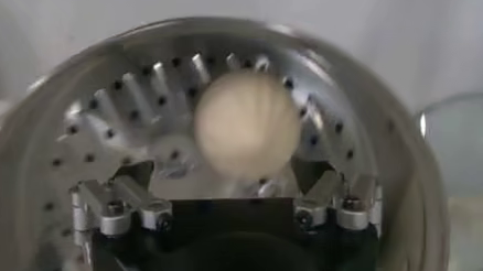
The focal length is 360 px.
Let's figure out how wide the baozi at (239, 125) is. Measure in millimeters. Answer: 72 millimetres
Distance of the baozi at (239, 125) from the lens in millimeters? Answer: 233 millimetres
What distance separates the baozi at (239, 125) from the tray at (96, 139) in millimeters? Answer: 111 millimetres
